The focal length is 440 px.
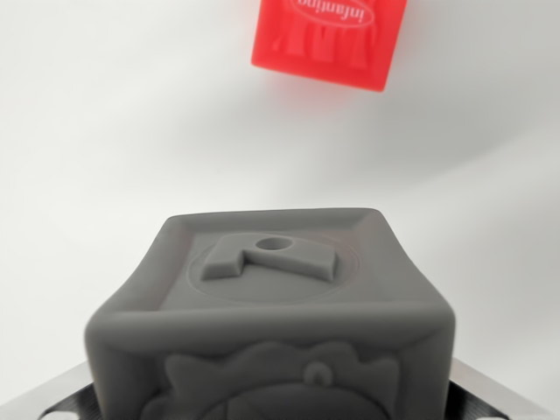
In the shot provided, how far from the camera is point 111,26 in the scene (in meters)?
0.220

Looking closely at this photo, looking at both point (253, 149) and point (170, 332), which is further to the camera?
point (253, 149)

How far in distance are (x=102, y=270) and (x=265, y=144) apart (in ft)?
0.398

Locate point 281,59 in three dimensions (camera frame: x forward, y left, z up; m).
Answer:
(0.174, 0.002, 0.060)

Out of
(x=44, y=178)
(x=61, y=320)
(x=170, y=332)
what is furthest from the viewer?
(x=61, y=320)

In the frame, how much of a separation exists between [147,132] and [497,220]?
0.198 metres

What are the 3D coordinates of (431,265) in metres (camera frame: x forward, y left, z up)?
(0.257, -0.084, -0.031)

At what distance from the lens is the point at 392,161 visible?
24.0 centimetres

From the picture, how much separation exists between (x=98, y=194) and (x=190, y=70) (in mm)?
86

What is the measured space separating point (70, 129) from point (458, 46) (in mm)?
203

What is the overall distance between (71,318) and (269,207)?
0.139 meters

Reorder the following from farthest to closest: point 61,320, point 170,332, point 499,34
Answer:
point 61,320 → point 499,34 → point 170,332

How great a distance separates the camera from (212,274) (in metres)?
0.086

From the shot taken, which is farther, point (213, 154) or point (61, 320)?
point (61, 320)

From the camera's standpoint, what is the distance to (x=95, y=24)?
0.722 ft

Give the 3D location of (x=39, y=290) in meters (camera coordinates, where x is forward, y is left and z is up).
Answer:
(0.264, 0.146, -0.046)

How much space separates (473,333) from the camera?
27.1 centimetres

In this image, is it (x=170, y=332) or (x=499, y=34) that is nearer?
(x=170, y=332)

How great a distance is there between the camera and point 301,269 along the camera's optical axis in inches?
3.48

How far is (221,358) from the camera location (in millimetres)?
70

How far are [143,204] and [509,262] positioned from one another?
0.693ft

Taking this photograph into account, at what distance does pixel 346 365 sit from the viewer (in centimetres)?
7.1

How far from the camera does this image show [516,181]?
0.243 metres
